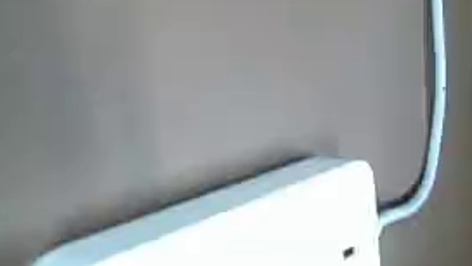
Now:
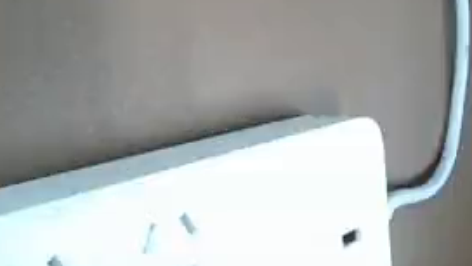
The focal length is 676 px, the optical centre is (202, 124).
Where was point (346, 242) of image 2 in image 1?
[345, 256]
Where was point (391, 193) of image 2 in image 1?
[380, 215]
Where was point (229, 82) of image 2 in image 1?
[257, 137]
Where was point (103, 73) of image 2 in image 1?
[171, 141]
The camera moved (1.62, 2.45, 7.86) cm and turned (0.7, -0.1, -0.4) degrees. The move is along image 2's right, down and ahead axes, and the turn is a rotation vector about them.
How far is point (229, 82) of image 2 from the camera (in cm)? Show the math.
Same point in image 1: (257, 137)
Lens distortion: small
With the camera's turn undone = (257, 137) rotated by (-0.7, 0.1, 0.4) degrees = (258, 146)
Disparity in y = 146 - 82 = 64 px
Pixels from centre = 146 - 124 = 22 px
Depth = (focal length * move down - pixels from centre * move ahead) / disparity = (676 * 2.45 - 22 * 7.86) / 64 = (1656.2 - 172.92) / 64 = 1483.28 / 64 = 23.2 cm
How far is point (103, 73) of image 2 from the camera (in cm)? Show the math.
Same point in image 1: (171, 141)
Lens distortion: small
With the camera's turn undone = (171, 141) rotated by (-0.7, 0.1, 0.4) degrees = (172, 149)
Disparity in y = 149 - 73 = 76 px
Pixels from centre = 149 - 124 = 25 px
Depth = (focal length * move down - pixels from centre * move ahead) / disparity = (676 * 2.45 - 25 * 7.86) / 76 = (1656.2 - 196.5) / 76 = 1459.7 / 76 = 19.2 cm
